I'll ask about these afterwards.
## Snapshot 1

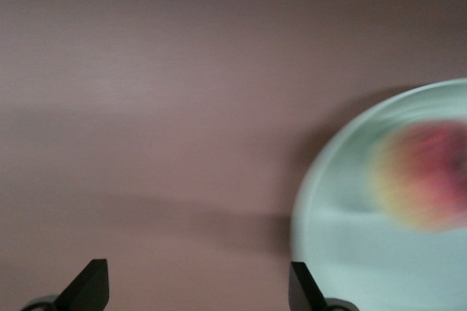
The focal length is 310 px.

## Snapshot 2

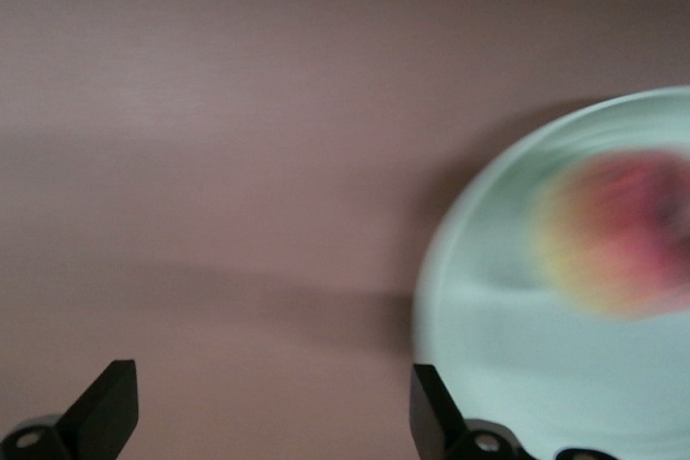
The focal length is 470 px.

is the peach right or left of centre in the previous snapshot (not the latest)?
Right.

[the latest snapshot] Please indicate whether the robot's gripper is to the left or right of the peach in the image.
Left.

